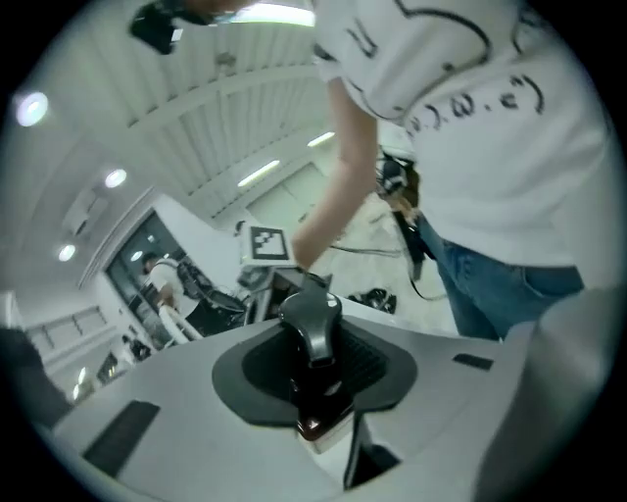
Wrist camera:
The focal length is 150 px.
Q: Which is at a greater distance from the camera, the spot at 184,237 or the spot at 298,111?
A: The spot at 184,237.
Q: Is the spot at 246,234 or the spot at 192,198 the nearer one?
A: The spot at 246,234.
Q: Does the gap between the lens and the spot at 223,259 exceed 2 m? Yes or no?
A: Yes.
Q: From the camera, how far is the spot at 250,279? No need to be exact.
A: 0.2 m.
Q: Quick check: how far is the spot at 184,237 from the spot at 192,198? No need to be exact.
A: 1.9 m.
Q: From this vantage point, how far off is the spot at 242,142? No need to be exact.
A: 2.3 m.
